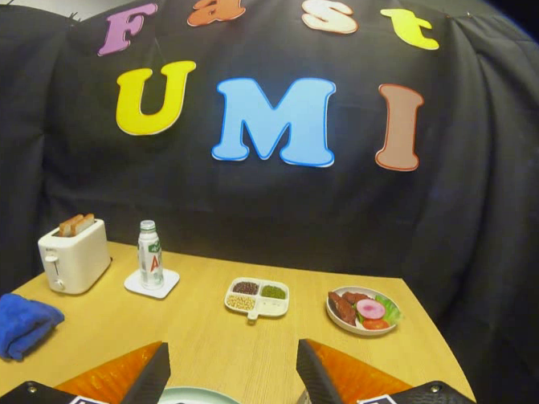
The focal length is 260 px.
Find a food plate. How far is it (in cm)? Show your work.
Location: (259, 299)
Edge pixels: (225, 296), (287, 304)
Span in the image = sqrt((287 - 225)^2 + (304 - 296)^2) = 63 px
Physical span: about 14.9 cm
Distance = focal length * physical span / span in the image = 260 * 14.9 / 63 = 61.5 cm
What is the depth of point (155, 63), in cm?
59.7
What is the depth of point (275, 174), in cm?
66.5
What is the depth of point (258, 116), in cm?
61.1
